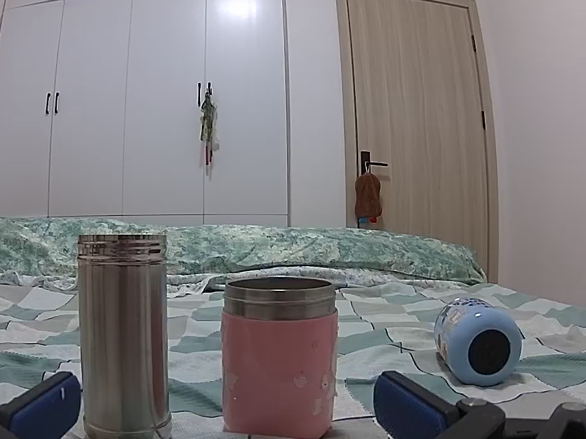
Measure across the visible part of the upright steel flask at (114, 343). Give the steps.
Actual size ≈ 5.9 cm
Edge pixels: (80, 344), (167, 342)
Size in pixels = √((167 - 80)² + (344 - 342)²) = 87 px
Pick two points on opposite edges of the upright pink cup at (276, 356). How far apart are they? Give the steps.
Actual size ≈ 7.7 cm
Edge pixels: (222, 355), (336, 359)
Size in pixels = √((336 - 222)² + (359 - 355)²) = 114 px
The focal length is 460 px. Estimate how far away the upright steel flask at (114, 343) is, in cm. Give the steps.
Depth = focal length · actual size / size in pixels = 460 · 5.9 / 87 = 31.2 cm
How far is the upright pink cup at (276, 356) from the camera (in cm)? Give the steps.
Depth = focal length · actual size / size in pixels = 460 · 7.7 / 114 = 31.1 cm
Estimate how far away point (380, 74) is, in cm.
232.9
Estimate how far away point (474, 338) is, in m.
0.398
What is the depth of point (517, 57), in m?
2.017
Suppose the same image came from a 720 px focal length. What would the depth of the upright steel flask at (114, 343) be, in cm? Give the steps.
Depth = focal length · actual size / size in pixels = 720 · 5.9 / 87 = 48.8 cm
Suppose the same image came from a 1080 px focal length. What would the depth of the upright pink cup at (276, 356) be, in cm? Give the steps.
Depth = focal length · actual size / size in pixels = 1080 · 7.7 / 114 = 72.9 cm
